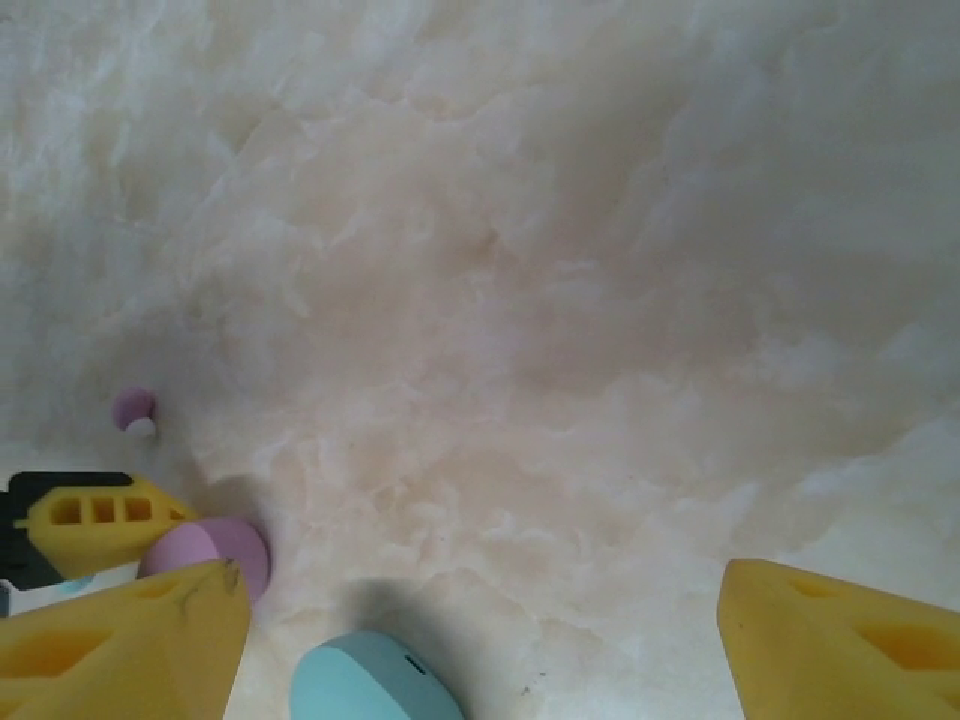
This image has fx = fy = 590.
Query: If a person nudged the pink earbud into line with the gripper, toward which side of the image would they nudge it?
Result: Right.
Query: Robot gripper question: is the blue case located at 368,681 more than 20 cm from the fingertips in a straight line?
Result: No.
Query: The blue case located at 368,681 stays put while the pink earbud is moved to it. Is that move closer to the camera or farther from the camera?
Result: Closer.
Query: in the picture, is the blue case located at 368,681 down or up relative to the pink earbud?
Result: Down.
